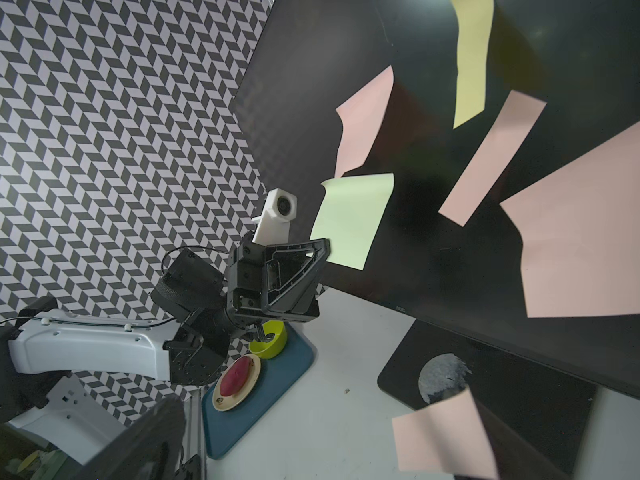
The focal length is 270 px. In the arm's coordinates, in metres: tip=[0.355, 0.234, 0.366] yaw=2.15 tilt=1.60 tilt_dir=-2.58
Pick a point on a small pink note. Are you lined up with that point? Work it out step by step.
Small pink note: at (442, 441)
Spot straight below the gripper: below the picture
Offset right in the picture ≈ 0.037 m
Offset up in the picture ≈ -0.013 m, after correcting for the viewing angle (in raw pixels, the point is above the landing spot)
Picture right, in the arm's axes = (cos(yaw), sin(yaw)) = (cos(2.15), sin(2.15)) = (-0.547, 0.837)
Picture up, in the arm's axes = (-sin(yaw), cos(yaw)) = (-0.837, -0.547)
Move = offset right · picture right + offset up · picture up = 0.037 · (-0.547, 0.837) + (-0.013) · (-0.837, -0.547) = (-0.009, 0.038) m
Goal = tip + move = (0.355, 0.234) + (-0.009, 0.038) = (0.346, 0.272) m
Length of the move = √((-0.009)² + 0.038²) = 0.039 m
Lined up (within 0.02 m)? 0.039 ≥ 0.02, so no
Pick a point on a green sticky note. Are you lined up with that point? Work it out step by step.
Green sticky note: at (350, 221)
Spot straight below the gripper: below the picture
Offset right in the picture ≈ 0.046 m
Offset up in the picture ≈ 0.161 m
Picture right, in the arm's axes = (cos(yaw), sin(yaw)) = (cos(2.15), sin(2.15)) = (-0.547, 0.837)
Picture up, in the arm's axes = (-sin(yaw), cos(yaw)) = (-0.837, -0.547)
Move = offset right · picture right + offset up · picture up = 0.046 · (-0.547, 0.837) + 0.161 · (-0.837, -0.547) = (-0.160, -0.050) m
Goal = tip + move = (0.355, 0.234) + (-0.160, -0.050) = (0.195, 0.184) m
Length of the move = √((-0.160)² + (-0.050)²) = 0.168 m
Lined up (within 0.02 m)? 0.168 ≥ 0.02, so no
